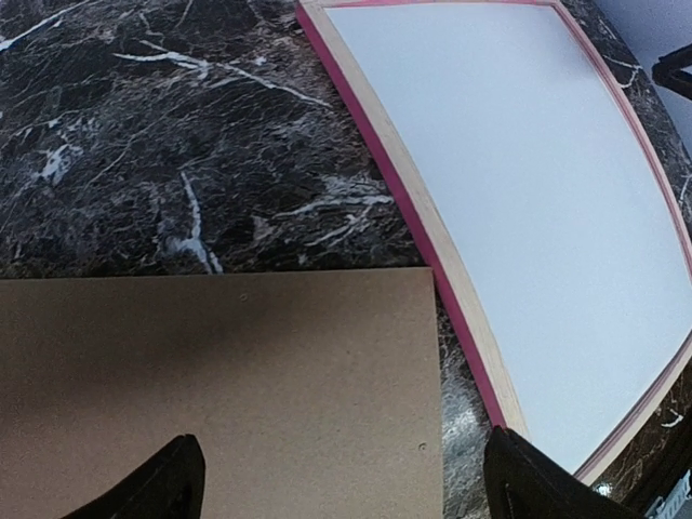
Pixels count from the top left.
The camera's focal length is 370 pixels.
**Question:** Operator question: how far should I jog the arm left/right and up/down to center on the board seen at (513, 150)?
Options: left: 5.4 inches, then up: 2.4 inches | right: 5.4 inches, then down: 2.4 inches | right: 5.4 inches, then up: 2.4 inches | left: 5.4 inches, then down: 2.4 inches
**Answer:** right: 5.4 inches, then up: 2.4 inches

**Question:** How far away along the pointing direction is the board seen at (513, 150) from the gripper fingertips?
Options: 8.4 inches | 36.3 inches | 4.1 inches | 17.5 inches
**Answer:** 8.4 inches

**Question:** how much do we shift the wrist sideways to center the fingers on the cardboard seen at (301, 377)
Options: right: 0.9 inches | left: 0.9 inches
**Answer:** left: 0.9 inches

**Question:** What is the depth value of the cardboard seen at (301, 377)?
Options: 4.6 inches | 22.1 inches | 13.1 inches | 7.8 inches
**Answer:** 7.8 inches

